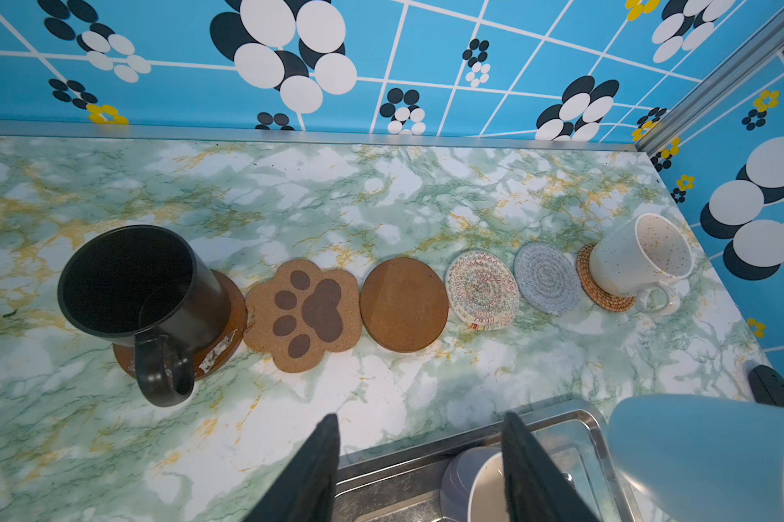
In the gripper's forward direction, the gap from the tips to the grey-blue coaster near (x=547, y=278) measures 32.1 cm.
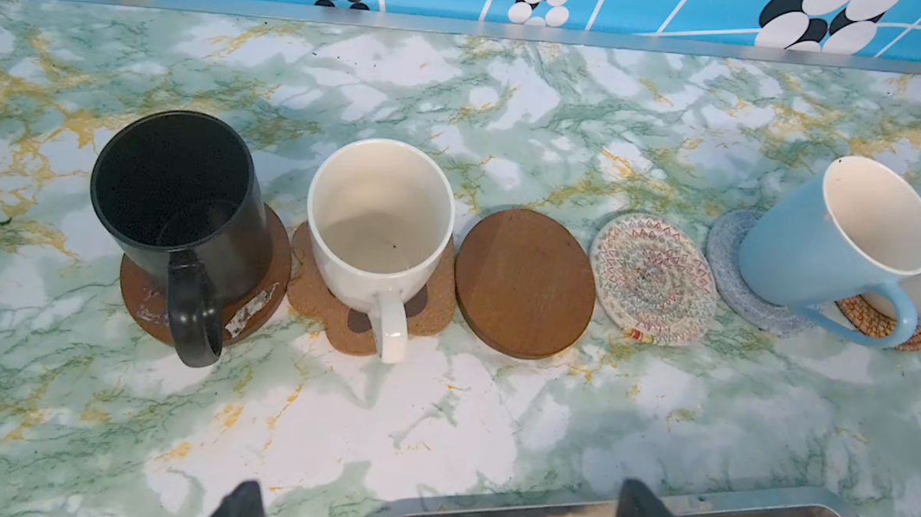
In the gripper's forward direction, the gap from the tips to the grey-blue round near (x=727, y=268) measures 30.6 cm.
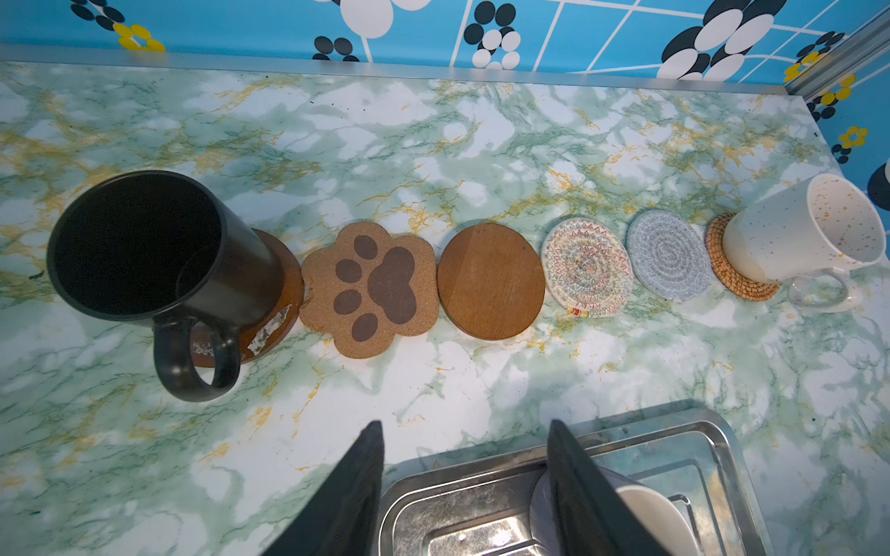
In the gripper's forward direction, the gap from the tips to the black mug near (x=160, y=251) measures 13.9 cm.
